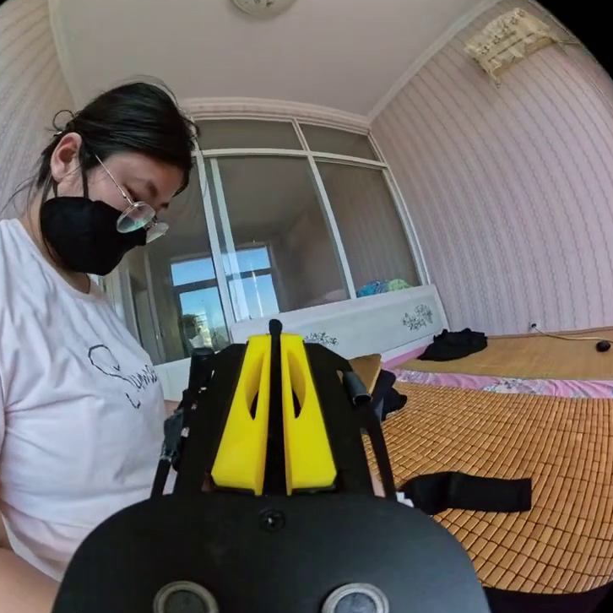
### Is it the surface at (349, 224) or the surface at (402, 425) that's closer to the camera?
The surface at (402, 425).

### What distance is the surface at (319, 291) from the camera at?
1.94 metres.

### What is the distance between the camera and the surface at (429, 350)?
1.76 metres.

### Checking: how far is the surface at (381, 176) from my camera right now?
2.48 metres.

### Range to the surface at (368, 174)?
2.42 metres.

